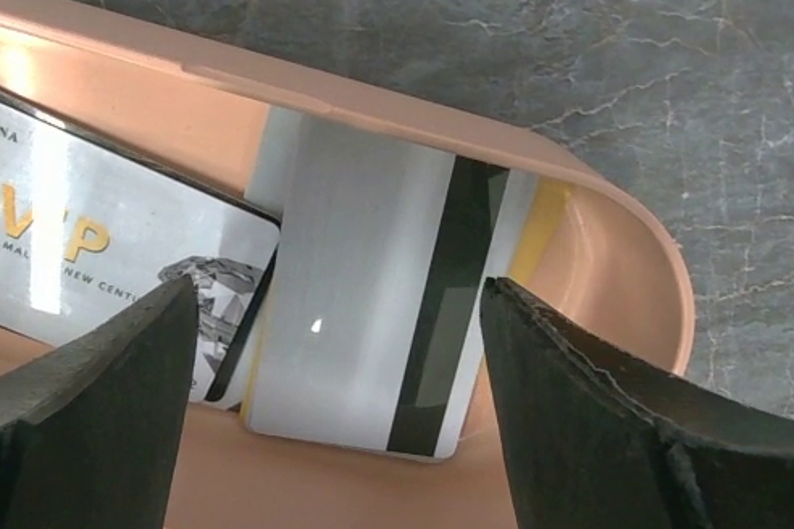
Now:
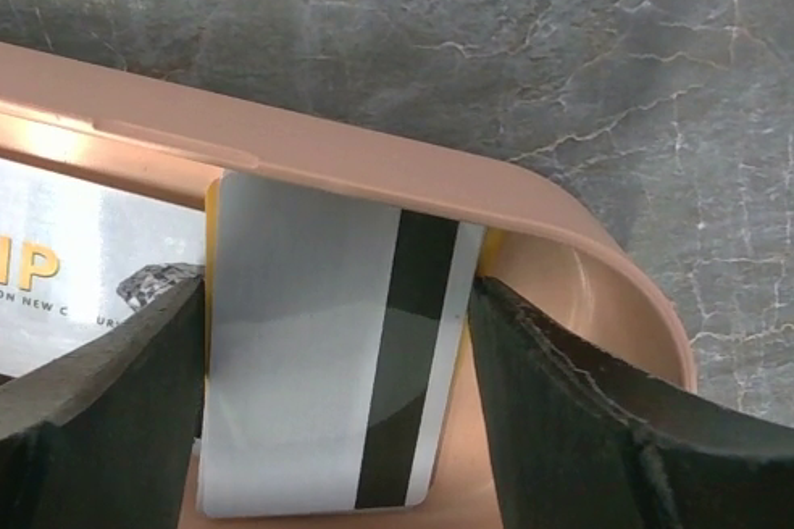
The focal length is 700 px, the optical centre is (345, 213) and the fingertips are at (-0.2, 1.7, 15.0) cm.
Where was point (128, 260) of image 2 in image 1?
[176, 248]
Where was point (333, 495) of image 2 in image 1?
[367, 435]
